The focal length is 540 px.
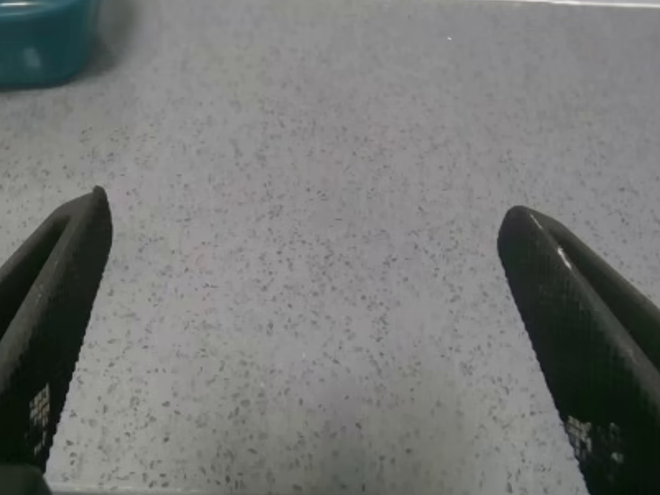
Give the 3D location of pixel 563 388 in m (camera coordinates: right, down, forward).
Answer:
(0.041, 0.025, 0.102)

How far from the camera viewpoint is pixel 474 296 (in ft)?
1.10

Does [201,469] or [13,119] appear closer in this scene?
[201,469]

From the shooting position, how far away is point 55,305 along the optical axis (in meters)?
0.09

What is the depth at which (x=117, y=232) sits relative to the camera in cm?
34.0

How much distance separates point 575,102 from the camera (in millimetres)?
490

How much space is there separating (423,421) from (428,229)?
0.449 feet

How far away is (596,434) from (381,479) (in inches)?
7.19

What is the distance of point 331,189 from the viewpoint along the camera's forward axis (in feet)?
1.26

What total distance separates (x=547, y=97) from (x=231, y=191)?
0.974ft

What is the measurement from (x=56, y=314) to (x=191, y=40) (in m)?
0.48

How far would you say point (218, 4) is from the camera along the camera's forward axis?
0.57 m

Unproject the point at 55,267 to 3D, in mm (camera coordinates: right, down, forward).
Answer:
(-49, 4, 89)

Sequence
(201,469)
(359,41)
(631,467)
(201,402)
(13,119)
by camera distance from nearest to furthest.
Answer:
(631,467) < (201,469) < (201,402) < (13,119) < (359,41)

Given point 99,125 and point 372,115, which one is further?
point 372,115

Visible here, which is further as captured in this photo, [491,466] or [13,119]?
[13,119]

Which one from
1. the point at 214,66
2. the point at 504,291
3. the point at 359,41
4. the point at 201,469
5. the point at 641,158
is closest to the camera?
the point at 201,469

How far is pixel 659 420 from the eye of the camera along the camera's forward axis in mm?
78

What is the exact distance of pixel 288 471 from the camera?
0.25 metres

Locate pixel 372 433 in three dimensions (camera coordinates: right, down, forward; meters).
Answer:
(0.020, 0.092, 0.271)

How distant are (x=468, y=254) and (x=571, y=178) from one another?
122mm

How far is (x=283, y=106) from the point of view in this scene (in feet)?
1.47

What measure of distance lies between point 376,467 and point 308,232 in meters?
0.15
